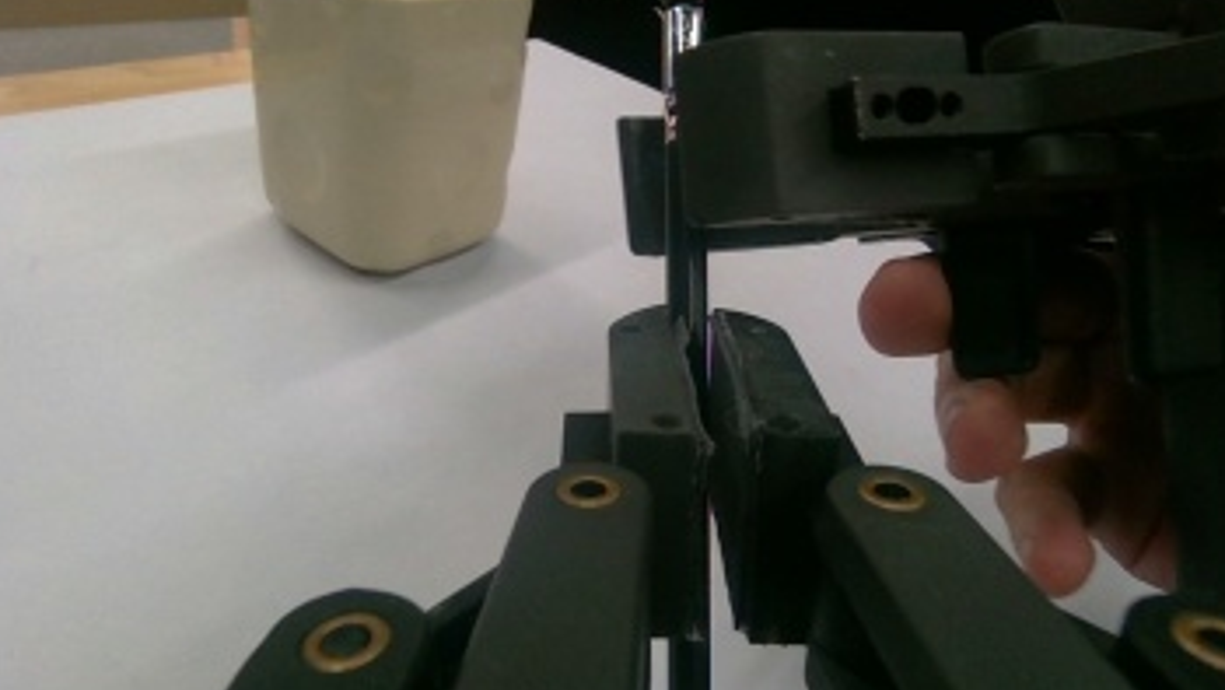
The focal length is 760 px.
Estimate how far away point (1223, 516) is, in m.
0.135
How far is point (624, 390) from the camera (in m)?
0.088
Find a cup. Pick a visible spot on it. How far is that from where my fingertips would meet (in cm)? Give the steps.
Where the fingertips would meet: pixel (685, 411), depth: about 11.2 cm
Cup: pixel (386, 26), depth: about 23.8 cm
Ahead = object depth - fingertip depth = 23.8 - 11.2 = 12.6 cm
Right of the fingertips: about -8.2 cm
Down from the fingertips: about -11.4 cm
Straight-line distance = sqrt(ahead^2 + right^2 + down^2) = sqrt(12.6^2 + (-8.2)^2 + (-11.4)^2) = 18.9 cm
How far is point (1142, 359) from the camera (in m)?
0.120
